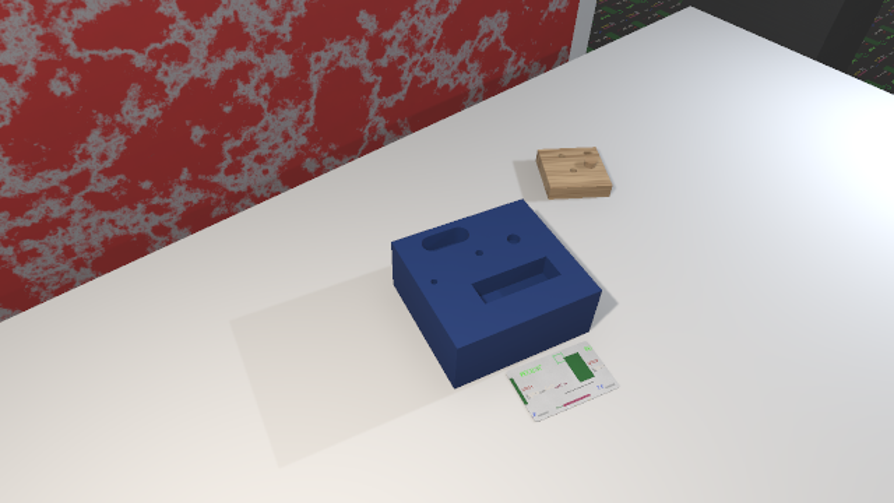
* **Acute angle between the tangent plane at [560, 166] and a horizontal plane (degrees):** 0°
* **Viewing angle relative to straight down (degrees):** 44°
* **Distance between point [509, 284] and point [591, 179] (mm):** 212 mm
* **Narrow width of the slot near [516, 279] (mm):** 25 mm
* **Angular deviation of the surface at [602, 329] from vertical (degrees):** 90°
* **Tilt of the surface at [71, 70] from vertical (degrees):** 0°
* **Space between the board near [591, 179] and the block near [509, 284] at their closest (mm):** 80 mm
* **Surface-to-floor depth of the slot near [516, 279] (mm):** 23 mm
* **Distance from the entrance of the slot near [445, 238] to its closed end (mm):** 21 mm
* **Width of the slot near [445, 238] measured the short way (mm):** 20 mm
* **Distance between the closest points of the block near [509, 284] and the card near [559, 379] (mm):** 4 mm
